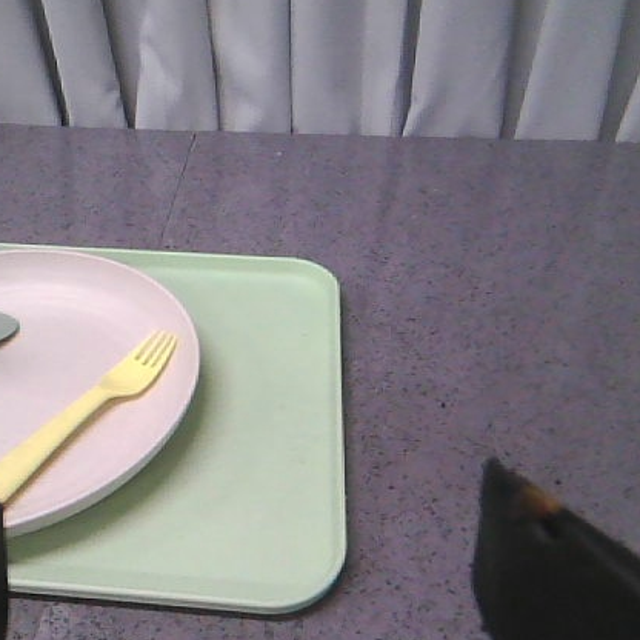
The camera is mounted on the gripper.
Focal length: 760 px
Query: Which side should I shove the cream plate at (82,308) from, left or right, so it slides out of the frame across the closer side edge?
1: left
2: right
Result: 2: right
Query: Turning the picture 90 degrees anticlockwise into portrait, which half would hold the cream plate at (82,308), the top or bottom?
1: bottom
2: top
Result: 1: bottom
